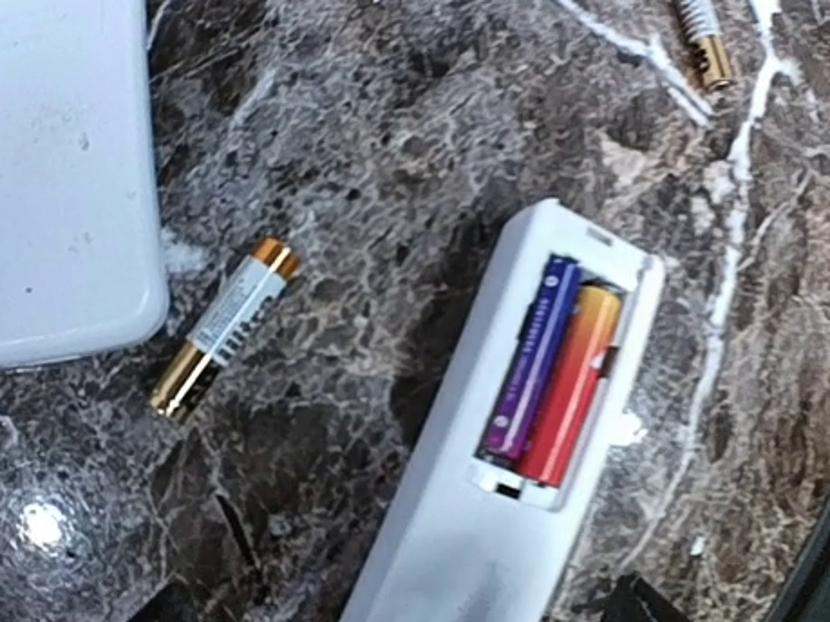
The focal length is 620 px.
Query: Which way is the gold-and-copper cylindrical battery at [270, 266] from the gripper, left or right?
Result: left
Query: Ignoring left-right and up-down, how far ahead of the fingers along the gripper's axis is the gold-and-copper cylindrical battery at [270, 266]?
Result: 2.1 inches
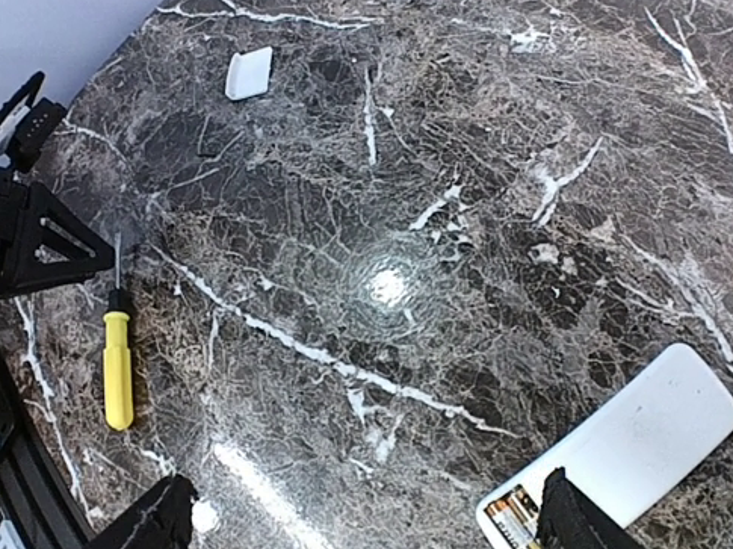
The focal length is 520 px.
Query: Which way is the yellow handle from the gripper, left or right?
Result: left
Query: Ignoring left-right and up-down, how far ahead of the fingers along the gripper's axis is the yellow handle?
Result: 7.3 inches
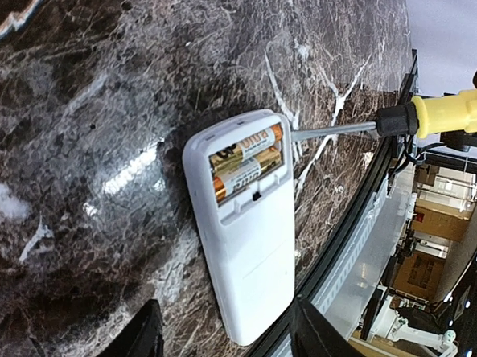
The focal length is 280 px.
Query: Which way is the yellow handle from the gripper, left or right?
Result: right
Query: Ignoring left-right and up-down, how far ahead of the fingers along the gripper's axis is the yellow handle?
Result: 1.1 inches
